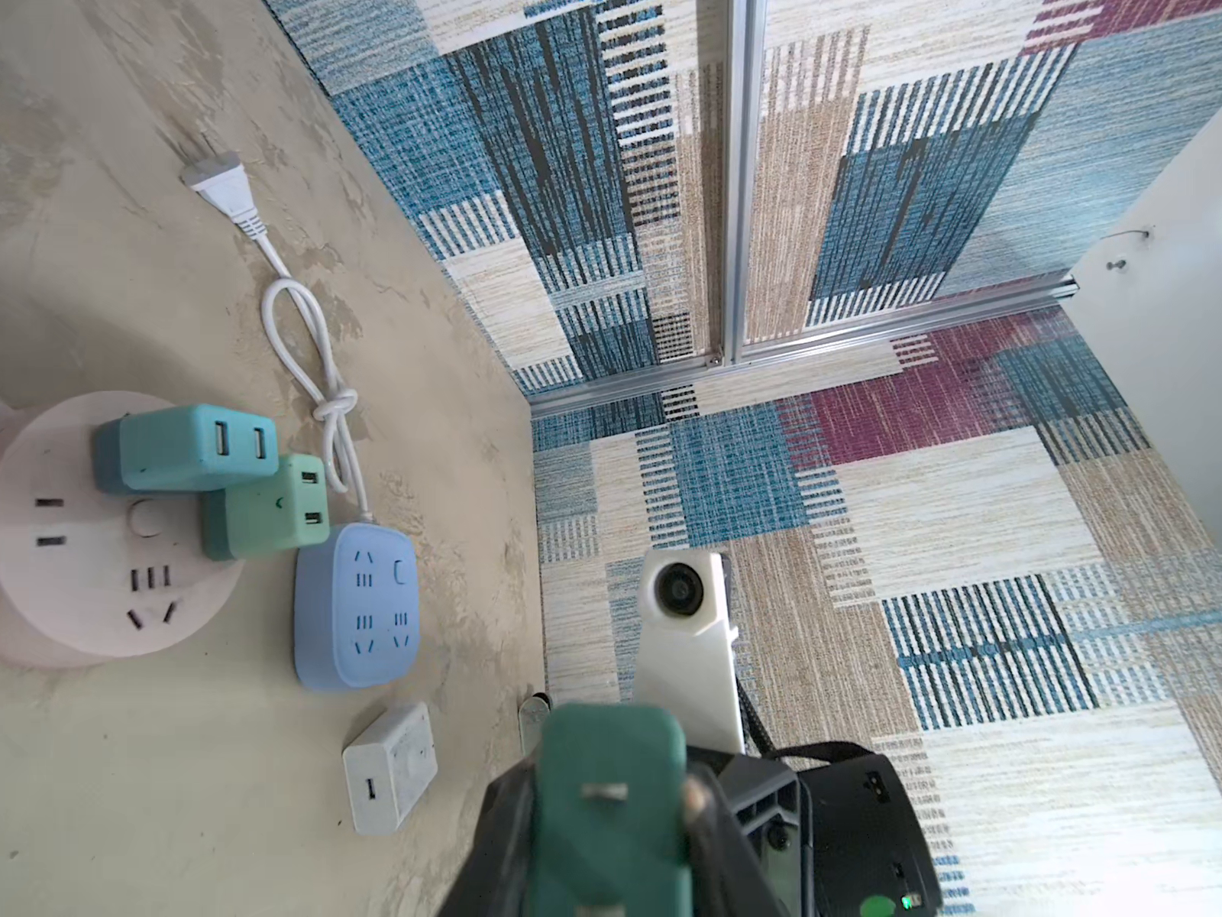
Q1. i need the depth for the blue power strip
(Unit: inches) Return JSON.
A1. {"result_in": 13}

Q2. More than 6 inches wide: is that true of the small white adapter? Return JSON.
A2. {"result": false}

Q3. Which lies at a shorter distance from the camera: the small white adapter or the teal charger seen at (x=184, y=449)? Return JSON.
A3. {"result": "teal charger"}

Q4. Which of these is closer to the viewer: the round pink socket hub or the green charger seen at (x=264, y=509)? Return JSON.
A4. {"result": "round pink socket hub"}

Q5. Let me know the depth of the white two-pin plug. (Unit: inches) Return JSON.
A5. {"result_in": 12}

